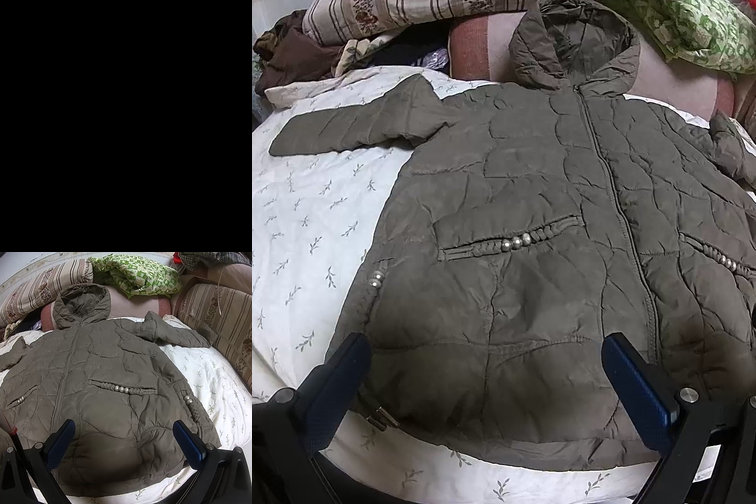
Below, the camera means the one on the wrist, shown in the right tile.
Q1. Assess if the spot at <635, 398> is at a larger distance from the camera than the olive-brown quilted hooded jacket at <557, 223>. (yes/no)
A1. No

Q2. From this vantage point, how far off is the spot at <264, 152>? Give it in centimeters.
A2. Approx. 41.6 cm

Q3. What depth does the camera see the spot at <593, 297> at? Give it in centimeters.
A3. Approx. 20.6 cm

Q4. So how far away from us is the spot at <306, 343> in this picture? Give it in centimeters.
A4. Approx. 20.6 cm

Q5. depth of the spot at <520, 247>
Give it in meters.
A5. Approx. 0.247 m

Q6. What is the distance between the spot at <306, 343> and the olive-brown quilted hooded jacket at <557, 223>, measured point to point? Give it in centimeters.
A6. Approx. 26.6 cm

